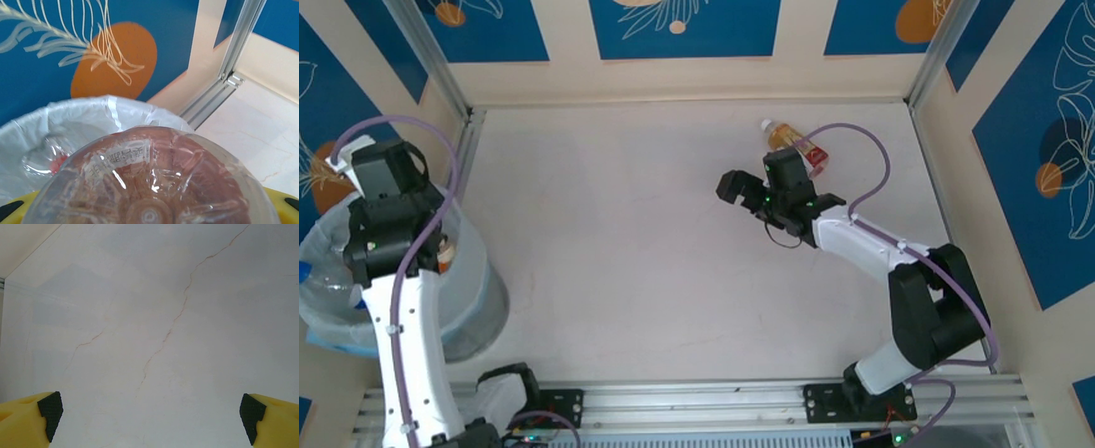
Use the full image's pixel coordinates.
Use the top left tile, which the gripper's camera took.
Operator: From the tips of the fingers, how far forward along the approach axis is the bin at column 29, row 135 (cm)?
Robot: 9.7 cm
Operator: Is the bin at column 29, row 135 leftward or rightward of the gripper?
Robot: left
